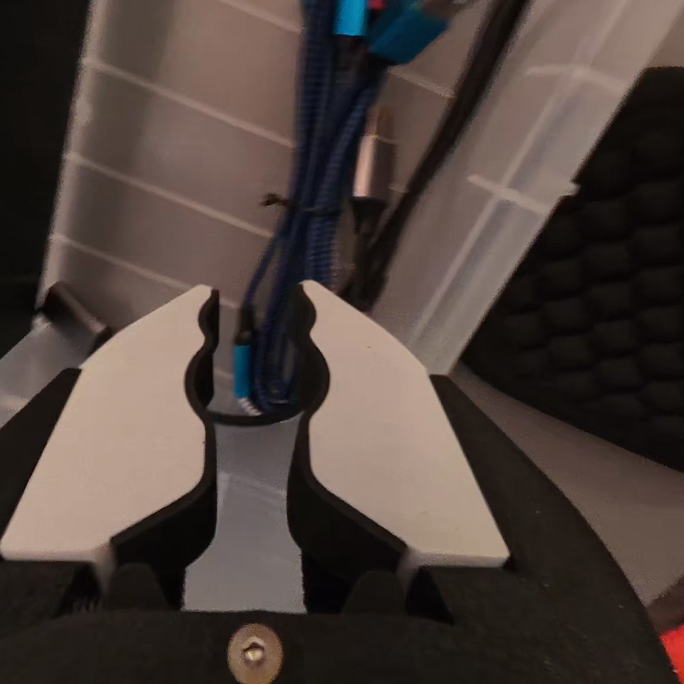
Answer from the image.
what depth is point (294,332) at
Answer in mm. Estimated at 128 mm.
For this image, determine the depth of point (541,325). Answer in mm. Depth: 193 mm.
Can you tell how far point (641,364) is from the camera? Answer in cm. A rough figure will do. About 20 cm.
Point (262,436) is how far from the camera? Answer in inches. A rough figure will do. Maybe 8 in.
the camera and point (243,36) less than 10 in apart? yes
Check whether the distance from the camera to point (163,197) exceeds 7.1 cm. yes
